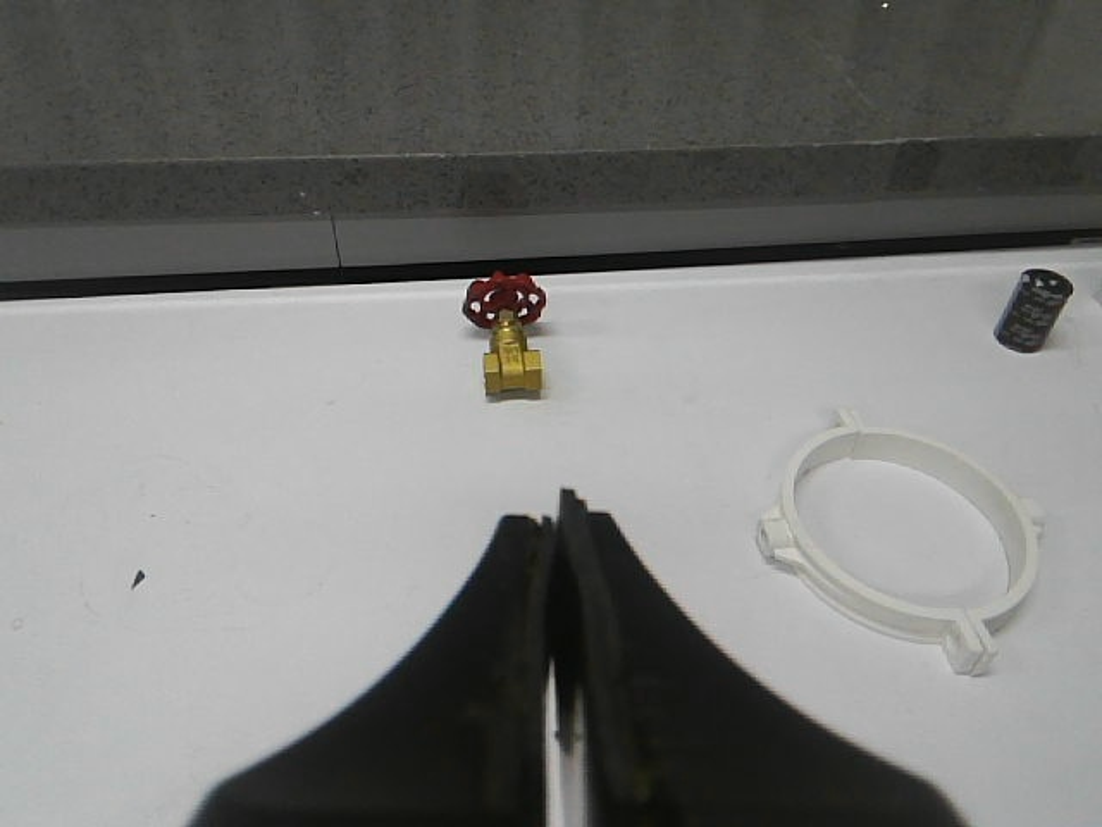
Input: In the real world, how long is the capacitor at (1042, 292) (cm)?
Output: 5.3 cm.
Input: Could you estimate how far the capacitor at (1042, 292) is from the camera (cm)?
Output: 51.0 cm.
